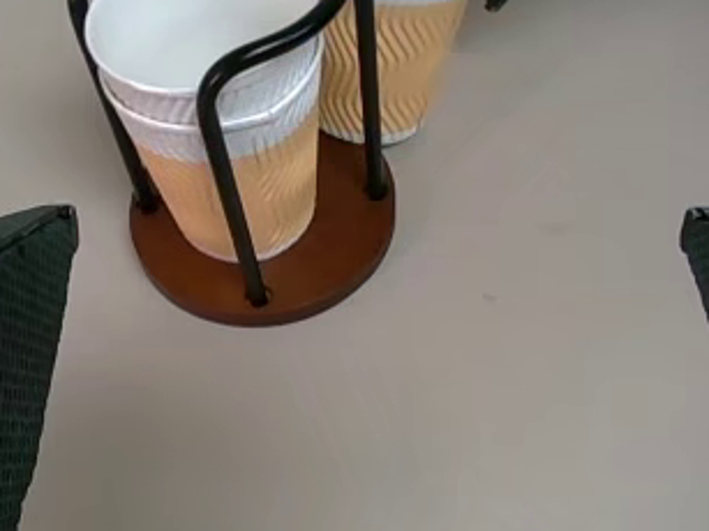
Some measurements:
please estimate depth for pixel 349,278
Answer in cm.
Answer:
Roughly 33 cm.
Farther one, pixel 42,386 or pixel 560,213?
Answer:
The farther one is pixel 560,213.
Pixel 560,213 to pixel 33,335, how far, in cm?
Answer:
Just about 28 cm.
What is the distance between the camera and pixel 359,324, in cm?
Answer:
Roughly 33 cm.
